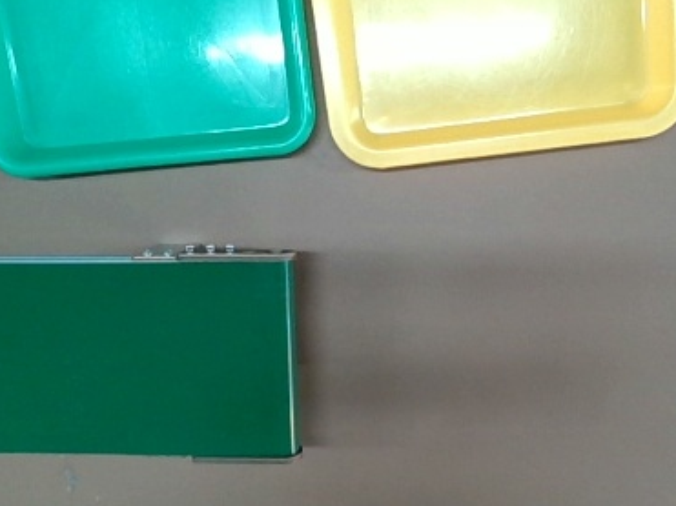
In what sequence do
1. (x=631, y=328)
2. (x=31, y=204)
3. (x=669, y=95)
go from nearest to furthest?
(x=669, y=95) < (x=631, y=328) < (x=31, y=204)

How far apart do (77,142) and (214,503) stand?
0.32m

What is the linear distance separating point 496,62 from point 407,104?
2.89 inches

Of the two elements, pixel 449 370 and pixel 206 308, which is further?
pixel 449 370

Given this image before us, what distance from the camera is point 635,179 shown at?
0.53m

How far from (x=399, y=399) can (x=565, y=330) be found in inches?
5.82

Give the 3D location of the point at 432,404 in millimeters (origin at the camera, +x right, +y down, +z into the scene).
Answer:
(80, 128, 579)

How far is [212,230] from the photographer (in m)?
0.57

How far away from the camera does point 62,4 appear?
55.9 cm

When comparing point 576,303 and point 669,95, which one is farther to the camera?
point 576,303

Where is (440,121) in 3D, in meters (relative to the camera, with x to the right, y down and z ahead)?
(0.079, -0.100, 0.543)

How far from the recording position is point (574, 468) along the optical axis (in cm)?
57.5

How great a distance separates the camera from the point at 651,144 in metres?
0.53

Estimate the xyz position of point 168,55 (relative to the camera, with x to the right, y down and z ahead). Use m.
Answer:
(-0.127, -0.148, 0.557)

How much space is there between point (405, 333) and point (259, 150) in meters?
0.18

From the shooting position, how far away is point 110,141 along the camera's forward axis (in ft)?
1.87

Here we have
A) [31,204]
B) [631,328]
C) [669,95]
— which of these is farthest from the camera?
[31,204]

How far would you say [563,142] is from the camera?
0.52 m

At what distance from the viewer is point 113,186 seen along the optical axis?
1.895ft

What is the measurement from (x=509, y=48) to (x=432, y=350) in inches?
9.52

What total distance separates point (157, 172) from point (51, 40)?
12.3cm

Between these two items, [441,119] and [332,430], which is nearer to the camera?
[441,119]

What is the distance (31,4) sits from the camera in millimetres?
562
